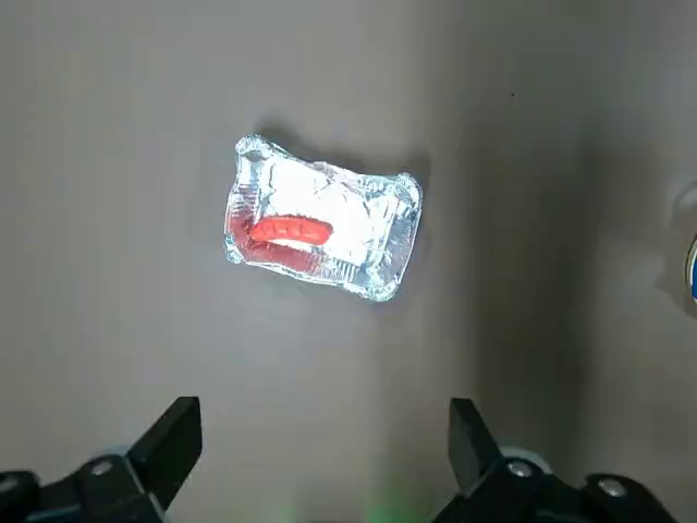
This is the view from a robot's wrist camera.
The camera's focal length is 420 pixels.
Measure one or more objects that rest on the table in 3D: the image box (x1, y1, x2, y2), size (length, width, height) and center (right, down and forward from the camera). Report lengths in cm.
1. aluminum foil tray: [224, 135, 423, 302]; [22.4, 15.1, 5.5]; [-3.3, -5.1, 51.7] cm

